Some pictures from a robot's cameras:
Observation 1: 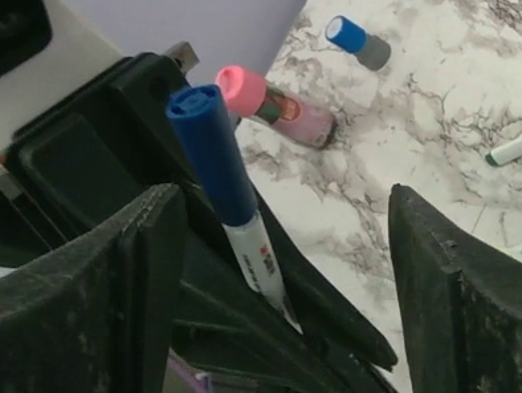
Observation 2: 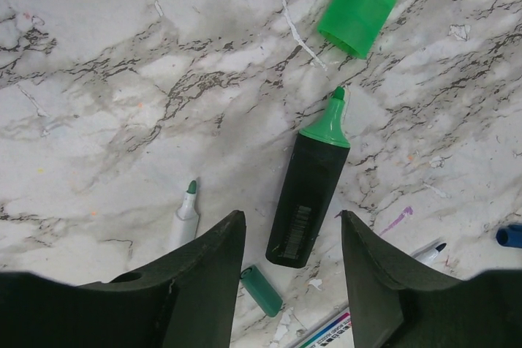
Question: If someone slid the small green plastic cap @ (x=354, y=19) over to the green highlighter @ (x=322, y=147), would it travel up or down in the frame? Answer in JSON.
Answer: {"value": "down"}

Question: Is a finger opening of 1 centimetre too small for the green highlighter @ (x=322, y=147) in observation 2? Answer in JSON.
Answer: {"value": true}

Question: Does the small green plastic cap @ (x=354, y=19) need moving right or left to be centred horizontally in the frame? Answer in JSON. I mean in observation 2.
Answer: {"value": "left"}

